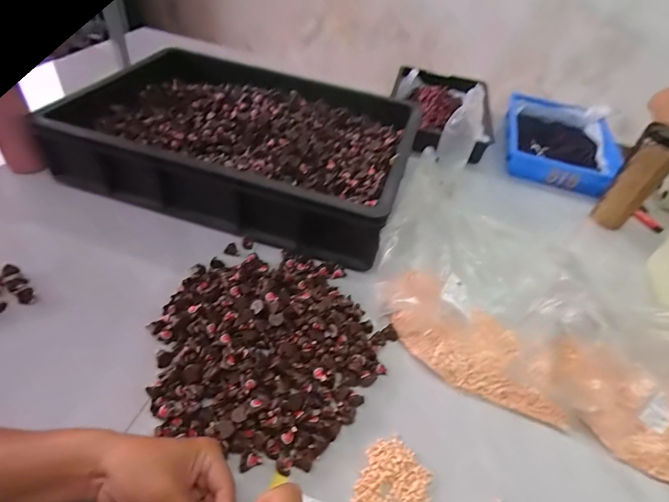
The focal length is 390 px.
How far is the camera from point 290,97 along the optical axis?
0.779 metres

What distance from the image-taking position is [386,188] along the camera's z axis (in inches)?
22.64

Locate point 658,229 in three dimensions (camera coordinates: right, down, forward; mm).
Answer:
(643, -43, 781)

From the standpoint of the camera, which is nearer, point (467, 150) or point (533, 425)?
point (533, 425)

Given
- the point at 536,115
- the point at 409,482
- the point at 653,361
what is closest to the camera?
the point at 409,482

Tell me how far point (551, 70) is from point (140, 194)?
6.505 ft

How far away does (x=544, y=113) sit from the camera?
1057 millimetres

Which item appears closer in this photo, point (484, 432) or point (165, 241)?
point (484, 432)

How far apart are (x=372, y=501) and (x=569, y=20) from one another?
84.19 inches

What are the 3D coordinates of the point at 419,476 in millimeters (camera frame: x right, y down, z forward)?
(90, 239, 418)

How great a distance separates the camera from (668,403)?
46.7cm

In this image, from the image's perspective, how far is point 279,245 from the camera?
64.8 centimetres

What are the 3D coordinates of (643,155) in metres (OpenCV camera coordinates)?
(0.532, -0.165, 0.677)

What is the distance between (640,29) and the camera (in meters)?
1.734

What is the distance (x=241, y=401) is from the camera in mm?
439

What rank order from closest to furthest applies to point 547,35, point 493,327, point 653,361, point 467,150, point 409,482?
1. point 409,482
2. point 653,361
3. point 493,327
4. point 467,150
5. point 547,35

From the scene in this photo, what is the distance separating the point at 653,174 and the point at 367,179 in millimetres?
496

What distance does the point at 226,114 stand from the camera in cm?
76.4

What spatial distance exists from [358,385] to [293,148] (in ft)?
1.397

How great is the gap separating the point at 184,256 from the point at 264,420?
1.321 feet

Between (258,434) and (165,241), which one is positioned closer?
(258,434)

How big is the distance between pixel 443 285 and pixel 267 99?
1.608ft

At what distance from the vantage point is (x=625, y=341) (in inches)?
18.31
